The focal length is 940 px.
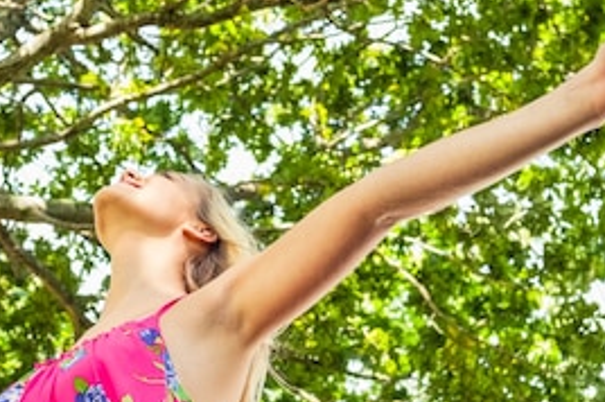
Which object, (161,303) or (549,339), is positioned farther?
(549,339)

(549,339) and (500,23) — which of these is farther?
(549,339)

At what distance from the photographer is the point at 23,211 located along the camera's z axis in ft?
17.4

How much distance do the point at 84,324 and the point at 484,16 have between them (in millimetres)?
3599

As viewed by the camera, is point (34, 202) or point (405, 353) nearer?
point (34, 202)

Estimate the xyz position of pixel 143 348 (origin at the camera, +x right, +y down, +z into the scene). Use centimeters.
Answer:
(-34, 32, 199)

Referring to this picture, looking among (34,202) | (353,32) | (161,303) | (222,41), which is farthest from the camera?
(222,41)

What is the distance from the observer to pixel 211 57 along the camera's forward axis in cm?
740

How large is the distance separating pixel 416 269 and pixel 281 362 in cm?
139

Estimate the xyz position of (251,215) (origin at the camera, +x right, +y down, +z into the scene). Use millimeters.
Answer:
(-422, 125, 7751)

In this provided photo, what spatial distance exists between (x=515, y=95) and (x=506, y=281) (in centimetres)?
171

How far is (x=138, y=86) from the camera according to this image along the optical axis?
603 centimetres

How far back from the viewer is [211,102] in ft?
21.9

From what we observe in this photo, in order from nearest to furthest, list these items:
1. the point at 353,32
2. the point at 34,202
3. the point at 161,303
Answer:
1. the point at 161,303
2. the point at 34,202
3. the point at 353,32

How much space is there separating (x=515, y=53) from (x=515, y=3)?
0.34m

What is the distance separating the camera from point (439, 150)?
181 cm

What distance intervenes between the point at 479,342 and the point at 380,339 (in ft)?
5.30

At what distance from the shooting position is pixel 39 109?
9.24 meters

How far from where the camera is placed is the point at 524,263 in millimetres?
7994

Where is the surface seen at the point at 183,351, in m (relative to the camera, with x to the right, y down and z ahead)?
(-0.26, 0.33, 2.03)

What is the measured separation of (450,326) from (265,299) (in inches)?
186

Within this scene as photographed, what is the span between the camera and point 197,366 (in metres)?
2.02

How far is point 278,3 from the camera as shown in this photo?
5973 mm
